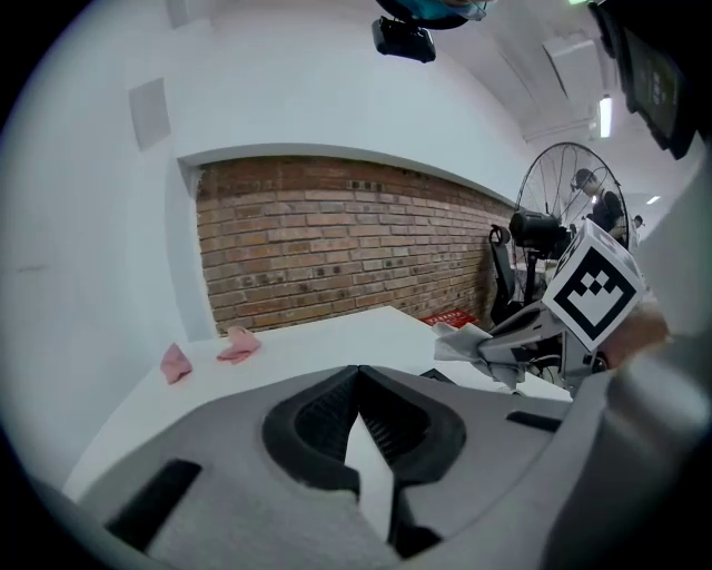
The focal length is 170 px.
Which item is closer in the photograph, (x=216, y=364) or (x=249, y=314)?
(x=216, y=364)

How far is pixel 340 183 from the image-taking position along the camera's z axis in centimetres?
72.8

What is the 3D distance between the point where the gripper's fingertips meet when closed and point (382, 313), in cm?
48.4

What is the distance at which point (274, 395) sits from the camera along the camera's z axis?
0.066m

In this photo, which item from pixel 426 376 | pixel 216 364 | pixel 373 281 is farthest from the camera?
pixel 373 281

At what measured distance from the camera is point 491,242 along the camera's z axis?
1.093 metres

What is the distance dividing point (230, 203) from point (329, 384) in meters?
0.803

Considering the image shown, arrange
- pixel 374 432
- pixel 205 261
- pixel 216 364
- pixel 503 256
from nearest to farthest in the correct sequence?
pixel 374 432
pixel 216 364
pixel 205 261
pixel 503 256

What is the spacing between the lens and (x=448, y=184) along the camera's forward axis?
39.34 inches

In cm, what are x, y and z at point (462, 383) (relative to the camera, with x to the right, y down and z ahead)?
(17.7, 16.6, 22.8)

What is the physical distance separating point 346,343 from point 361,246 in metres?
0.527

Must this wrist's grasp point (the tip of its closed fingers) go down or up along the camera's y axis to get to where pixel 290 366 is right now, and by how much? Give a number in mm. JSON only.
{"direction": "down", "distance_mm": 122}

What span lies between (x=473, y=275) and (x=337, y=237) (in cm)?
114.9

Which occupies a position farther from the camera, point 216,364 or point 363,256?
point 363,256

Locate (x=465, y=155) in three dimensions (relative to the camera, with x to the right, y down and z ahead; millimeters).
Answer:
(751, -888, 859)

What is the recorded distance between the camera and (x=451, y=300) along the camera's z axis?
1.125 metres

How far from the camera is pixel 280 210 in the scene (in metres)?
0.649

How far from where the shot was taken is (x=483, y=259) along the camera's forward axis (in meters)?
1.255

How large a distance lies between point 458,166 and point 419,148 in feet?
1.147

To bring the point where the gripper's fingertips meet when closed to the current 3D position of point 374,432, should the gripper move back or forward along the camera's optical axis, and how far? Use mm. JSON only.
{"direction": "back", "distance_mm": 26}

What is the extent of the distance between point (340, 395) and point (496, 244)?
1553mm

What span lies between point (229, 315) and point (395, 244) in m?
0.879

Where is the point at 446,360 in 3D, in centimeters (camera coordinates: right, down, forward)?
(13.0, 10.9, 21.2)

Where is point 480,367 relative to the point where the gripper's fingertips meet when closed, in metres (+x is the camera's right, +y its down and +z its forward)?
(0.162, 0.062, 0.076)

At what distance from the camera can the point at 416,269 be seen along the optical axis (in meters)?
0.961

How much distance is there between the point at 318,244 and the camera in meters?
0.730

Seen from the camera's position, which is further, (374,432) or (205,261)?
(205,261)
